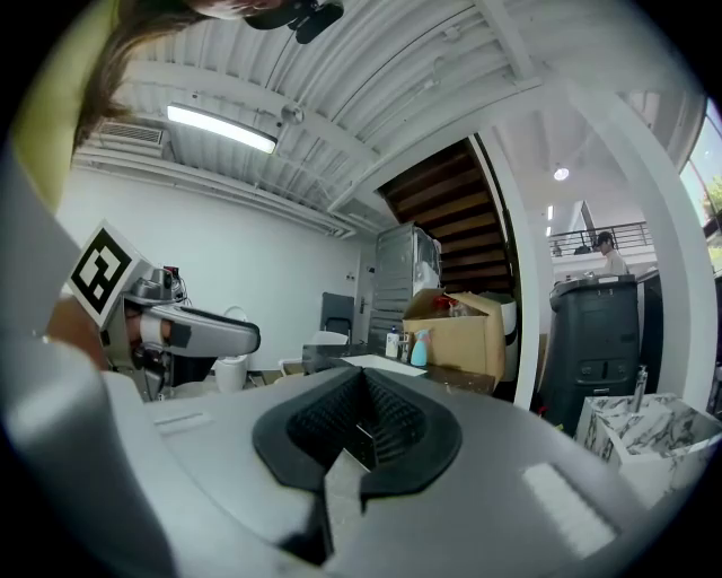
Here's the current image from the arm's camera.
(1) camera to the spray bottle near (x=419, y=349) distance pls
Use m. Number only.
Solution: 0.88
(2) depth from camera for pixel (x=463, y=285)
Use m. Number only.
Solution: 2.56
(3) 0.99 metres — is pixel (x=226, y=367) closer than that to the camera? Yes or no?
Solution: No
